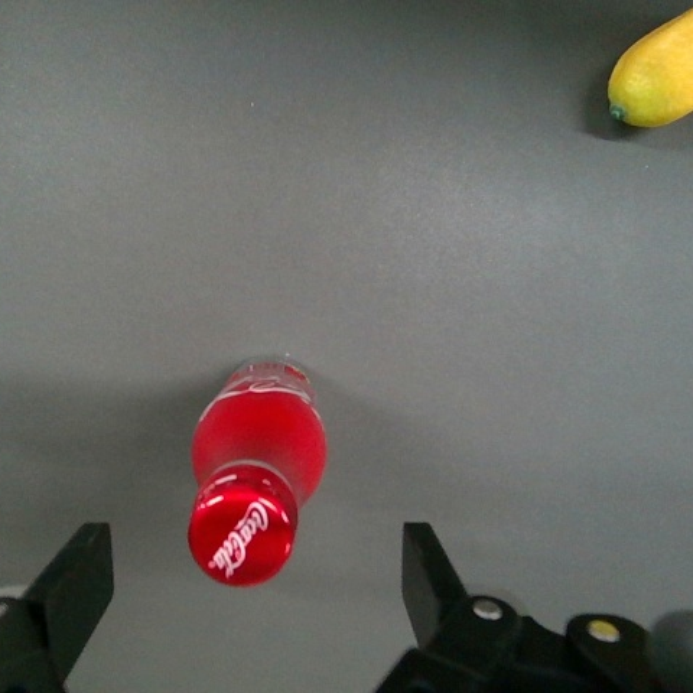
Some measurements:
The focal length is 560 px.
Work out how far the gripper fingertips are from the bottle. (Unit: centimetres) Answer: The bottle is located 3.2 cm from the end effector's fingertips.
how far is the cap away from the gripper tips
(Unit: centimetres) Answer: The cap is located 2.1 cm from the end effector's fingertips.
